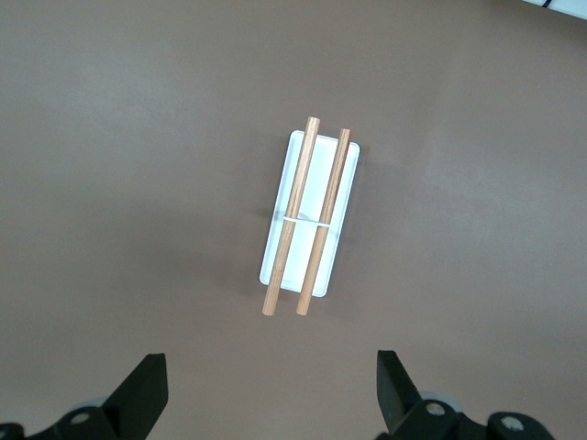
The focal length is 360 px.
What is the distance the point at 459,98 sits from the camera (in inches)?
20.59

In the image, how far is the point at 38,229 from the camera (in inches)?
22.41

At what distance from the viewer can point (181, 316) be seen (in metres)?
0.568

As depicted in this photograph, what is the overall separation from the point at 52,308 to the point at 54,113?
1.032 feet

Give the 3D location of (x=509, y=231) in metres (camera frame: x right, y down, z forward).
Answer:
(0.322, 0.011, 0.533)

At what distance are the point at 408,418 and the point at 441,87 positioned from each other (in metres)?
0.528

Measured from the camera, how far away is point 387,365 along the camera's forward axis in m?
0.134

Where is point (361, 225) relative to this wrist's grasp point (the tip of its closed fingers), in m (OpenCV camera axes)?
(0.110, -0.059, 0.379)

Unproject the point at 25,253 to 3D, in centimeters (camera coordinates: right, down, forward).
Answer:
(-44.1, 4.8, 57.3)

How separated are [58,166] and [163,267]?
0.232 m

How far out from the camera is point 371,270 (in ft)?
1.797

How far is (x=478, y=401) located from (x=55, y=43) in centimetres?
86.5

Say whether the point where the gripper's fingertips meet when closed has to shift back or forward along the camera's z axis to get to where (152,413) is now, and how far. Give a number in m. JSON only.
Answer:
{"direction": "back", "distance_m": 0.028}

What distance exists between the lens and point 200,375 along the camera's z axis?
0.574 meters

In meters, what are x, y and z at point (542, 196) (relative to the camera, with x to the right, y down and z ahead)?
(0.368, -0.041, 0.526)

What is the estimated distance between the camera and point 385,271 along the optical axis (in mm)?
547

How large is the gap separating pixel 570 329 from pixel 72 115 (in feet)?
2.751

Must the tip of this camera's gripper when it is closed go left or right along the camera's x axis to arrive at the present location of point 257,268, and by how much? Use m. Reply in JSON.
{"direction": "left", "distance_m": 0.051}

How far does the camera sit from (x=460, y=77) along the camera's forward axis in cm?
52.1

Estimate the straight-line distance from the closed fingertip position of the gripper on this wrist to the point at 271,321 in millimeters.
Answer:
409

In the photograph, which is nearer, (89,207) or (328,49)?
(328,49)

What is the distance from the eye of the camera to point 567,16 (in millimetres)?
507

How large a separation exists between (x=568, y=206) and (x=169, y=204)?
60.6cm
